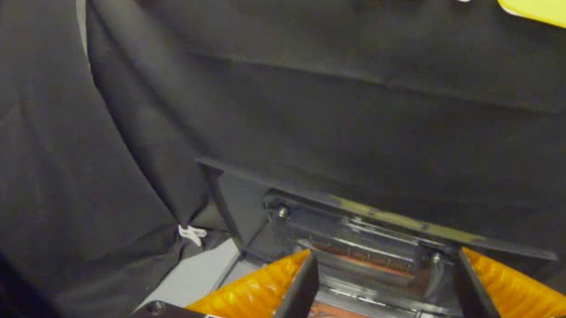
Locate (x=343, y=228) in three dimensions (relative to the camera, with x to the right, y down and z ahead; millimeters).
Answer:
(47, 66, 234)

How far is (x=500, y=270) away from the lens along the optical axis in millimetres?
99

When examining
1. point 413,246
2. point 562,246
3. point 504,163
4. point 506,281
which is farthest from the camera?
point 562,246

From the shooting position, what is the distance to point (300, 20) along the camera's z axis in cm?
43.3

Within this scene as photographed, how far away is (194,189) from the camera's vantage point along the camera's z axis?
1.175 meters

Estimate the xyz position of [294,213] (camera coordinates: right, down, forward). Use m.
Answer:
(0.008, 0.054, 0.256)

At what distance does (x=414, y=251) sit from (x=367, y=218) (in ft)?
0.167

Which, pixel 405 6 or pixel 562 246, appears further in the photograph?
pixel 562 246

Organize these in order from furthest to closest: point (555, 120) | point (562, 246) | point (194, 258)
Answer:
1. point (194, 258)
2. point (562, 246)
3. point (555, 120)

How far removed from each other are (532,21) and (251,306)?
457 mm

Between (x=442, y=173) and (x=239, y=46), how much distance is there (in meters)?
0.513

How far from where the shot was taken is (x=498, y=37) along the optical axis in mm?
292

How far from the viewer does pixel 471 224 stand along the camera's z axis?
2.139 ft

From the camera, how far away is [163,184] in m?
1.095

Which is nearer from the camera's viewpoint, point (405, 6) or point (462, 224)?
point (405, 6)

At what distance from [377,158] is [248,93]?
321mm

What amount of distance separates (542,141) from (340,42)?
41.8 cm

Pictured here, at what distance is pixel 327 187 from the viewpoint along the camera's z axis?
2.533 feet

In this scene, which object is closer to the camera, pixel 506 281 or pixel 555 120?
pixel 506 281

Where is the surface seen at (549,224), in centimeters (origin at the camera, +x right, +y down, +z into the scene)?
(65.9, 22.0, 51.6)

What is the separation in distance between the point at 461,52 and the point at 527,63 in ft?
0.344

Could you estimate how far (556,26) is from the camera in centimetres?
22.7

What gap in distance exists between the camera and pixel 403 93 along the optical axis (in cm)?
44.9
